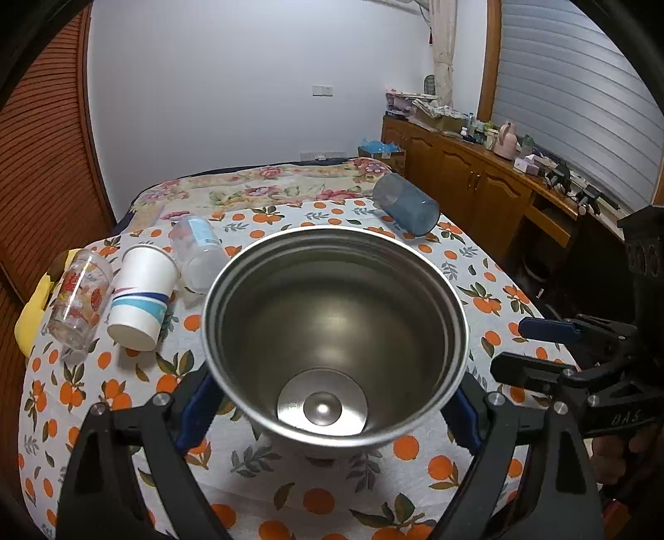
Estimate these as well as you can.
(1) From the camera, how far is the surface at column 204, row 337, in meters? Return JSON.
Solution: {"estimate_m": 0.072}
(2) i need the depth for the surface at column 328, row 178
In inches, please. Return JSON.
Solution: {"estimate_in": 47.5}
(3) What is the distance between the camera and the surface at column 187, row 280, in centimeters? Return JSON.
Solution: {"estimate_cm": 22.8}
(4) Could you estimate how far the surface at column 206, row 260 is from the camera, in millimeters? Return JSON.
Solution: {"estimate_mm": 230}
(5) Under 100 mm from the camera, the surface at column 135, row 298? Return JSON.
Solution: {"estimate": false}
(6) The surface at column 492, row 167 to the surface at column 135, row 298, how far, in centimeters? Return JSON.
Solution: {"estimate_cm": 156.9}
